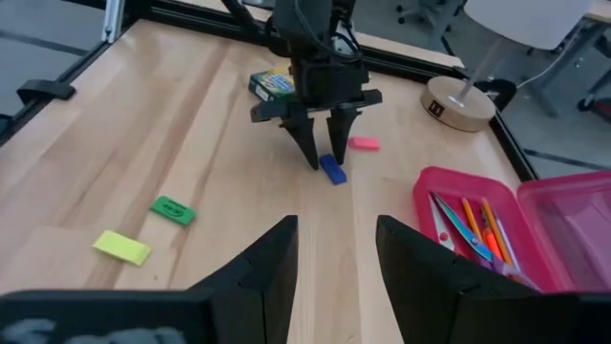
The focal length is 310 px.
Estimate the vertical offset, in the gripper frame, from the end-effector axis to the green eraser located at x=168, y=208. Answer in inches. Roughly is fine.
Down by 4 inches.
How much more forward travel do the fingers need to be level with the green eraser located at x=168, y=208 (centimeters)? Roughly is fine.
20 centimeters.
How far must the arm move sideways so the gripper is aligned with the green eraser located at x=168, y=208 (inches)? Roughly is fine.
Left by 6 inches.
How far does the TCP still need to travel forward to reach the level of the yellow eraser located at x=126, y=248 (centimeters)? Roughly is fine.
16 centimeters.
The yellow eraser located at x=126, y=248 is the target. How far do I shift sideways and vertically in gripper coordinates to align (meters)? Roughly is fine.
Left by 0.18 meters / down by 0.12 meters.
